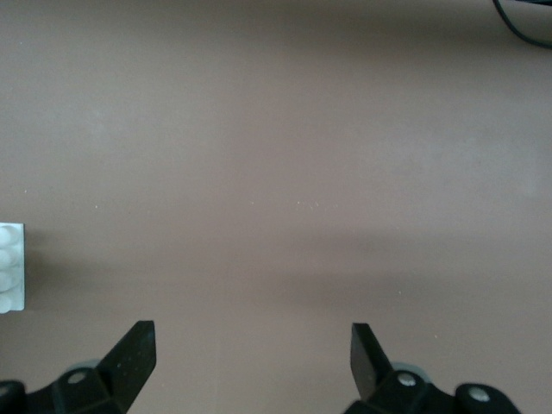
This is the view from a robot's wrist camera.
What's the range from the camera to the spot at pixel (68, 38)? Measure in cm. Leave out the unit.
45.5

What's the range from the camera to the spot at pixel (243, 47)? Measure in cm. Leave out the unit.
47.5

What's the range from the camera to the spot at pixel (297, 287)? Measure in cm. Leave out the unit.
51.6

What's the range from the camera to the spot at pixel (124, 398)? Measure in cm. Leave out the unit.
12.2

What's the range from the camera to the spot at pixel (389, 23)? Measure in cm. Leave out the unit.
48.8

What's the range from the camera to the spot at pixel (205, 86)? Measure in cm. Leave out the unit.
47.6

